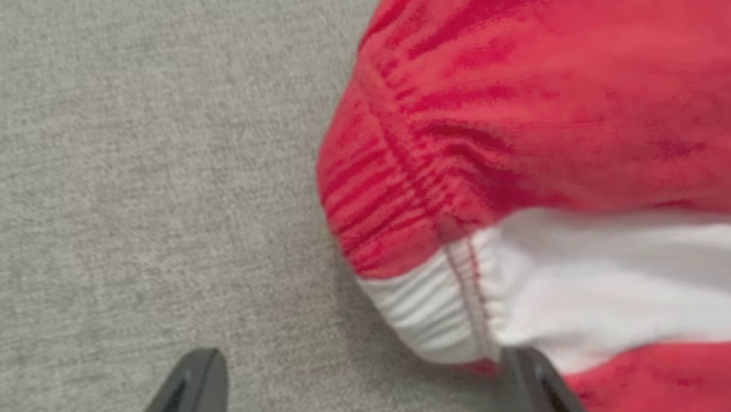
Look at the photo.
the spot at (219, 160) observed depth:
144 mm
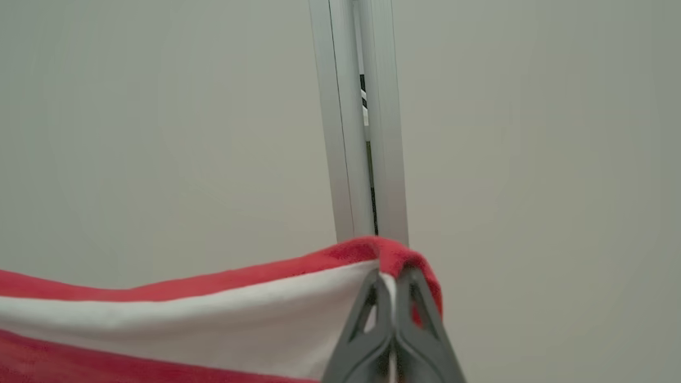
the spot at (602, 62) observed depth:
276 mm
